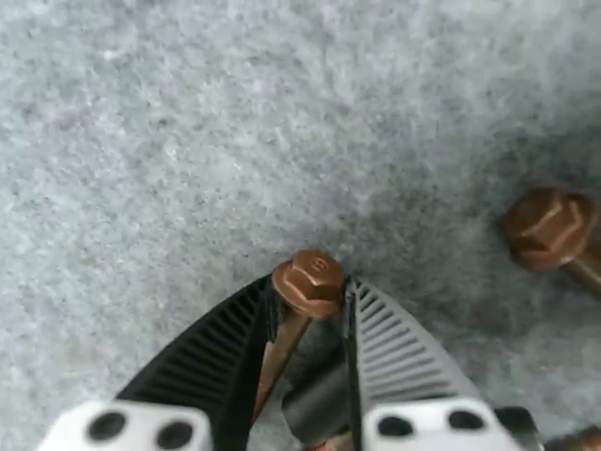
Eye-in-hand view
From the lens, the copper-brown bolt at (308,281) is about 109 millimetres away.
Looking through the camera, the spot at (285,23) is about 98 millimetres away.
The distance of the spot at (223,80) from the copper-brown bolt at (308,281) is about 54 millimetres.
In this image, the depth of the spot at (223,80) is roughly 104 millimetres.
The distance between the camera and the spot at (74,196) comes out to 122 millimetres.
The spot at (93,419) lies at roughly 73 millimetres from the camera.
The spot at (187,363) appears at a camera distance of 92 millimetres.
